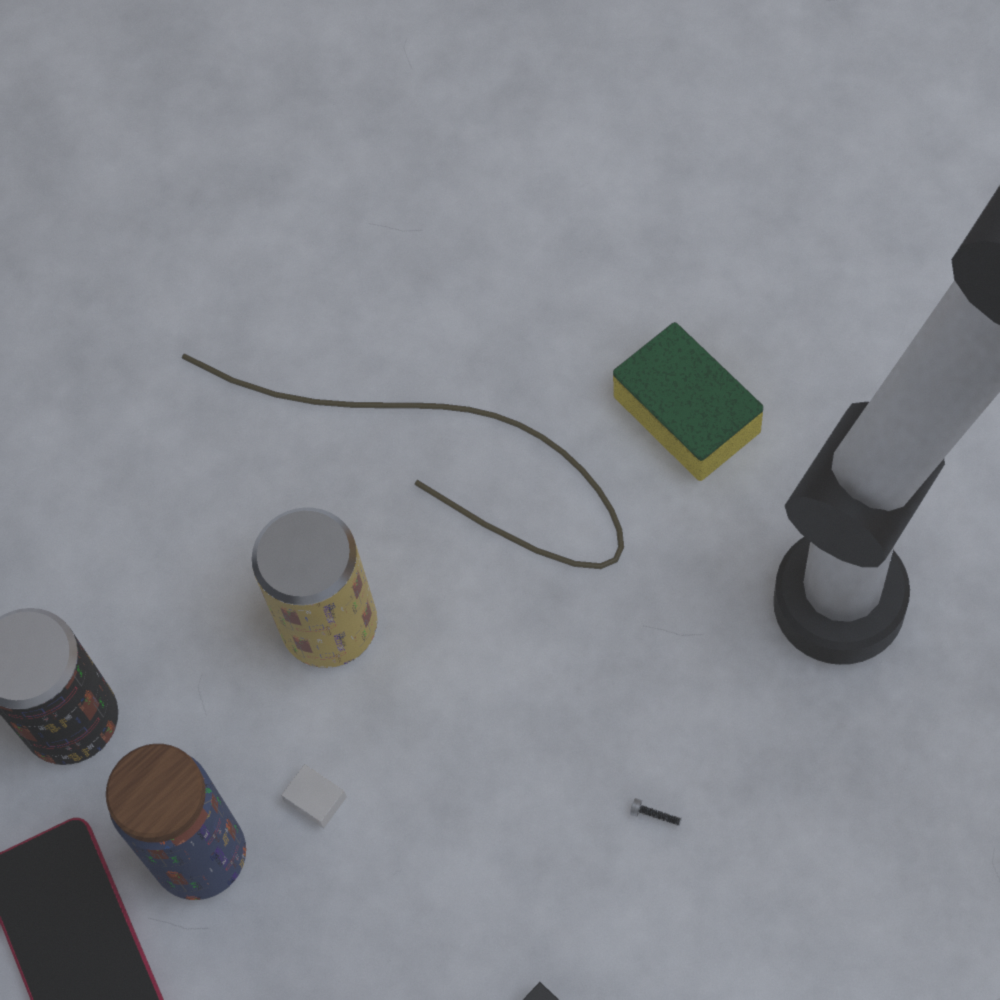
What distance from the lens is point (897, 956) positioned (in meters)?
1.337

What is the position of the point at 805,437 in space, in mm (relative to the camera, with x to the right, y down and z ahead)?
(211, -43, 1488)

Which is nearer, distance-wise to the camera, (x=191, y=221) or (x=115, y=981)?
(x=115, y=981)

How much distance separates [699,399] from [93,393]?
432mm

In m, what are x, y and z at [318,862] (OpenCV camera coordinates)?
(-0.116, 0.233, 1.385)

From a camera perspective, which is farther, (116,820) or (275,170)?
(275,170)

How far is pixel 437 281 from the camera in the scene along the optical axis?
5.113 ft

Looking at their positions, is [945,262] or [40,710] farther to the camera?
[945,262]

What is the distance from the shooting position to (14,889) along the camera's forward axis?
138.2cm

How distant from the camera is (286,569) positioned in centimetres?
133.8

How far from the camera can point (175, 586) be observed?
1472mm

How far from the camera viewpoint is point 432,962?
53.31 inches

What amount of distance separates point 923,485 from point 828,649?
0.182 meters

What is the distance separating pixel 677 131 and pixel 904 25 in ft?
0.638

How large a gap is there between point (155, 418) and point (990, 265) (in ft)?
2.470

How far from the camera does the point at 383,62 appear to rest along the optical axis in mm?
1641

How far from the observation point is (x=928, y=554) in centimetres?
144.7

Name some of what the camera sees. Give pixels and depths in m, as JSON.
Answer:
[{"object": "sponge", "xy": [687, 401], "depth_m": 1.462}]
